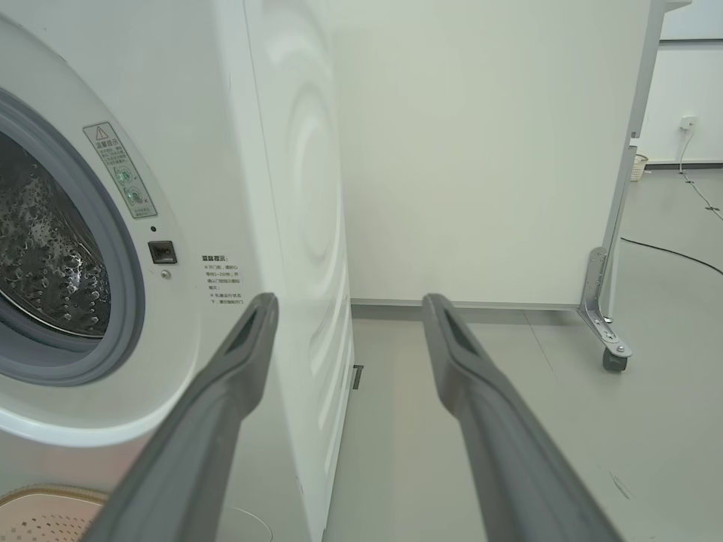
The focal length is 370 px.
Check if the surface at x=648, y=221 is closer to camera than the surface at x=588, y=216.

No.

Between the surface at x=629, y=156 and the surface at x=648, y=221, what's the distance in cm?

124.4cm.

Camera distance of the surface at x=629, y=156 in cm?

81.9cm.

Is the surface at x=373, y=281 set back farther from the camera than the surface at x=656, y=459?

Yes.

please estimate depth for the surface at x=266, y=468
(Unit: cm)

38.9cm.

Measure the surface at x=588, y=216 to the surface at x=266, y=468, straight line. (Unit: cm)

85.3cm.

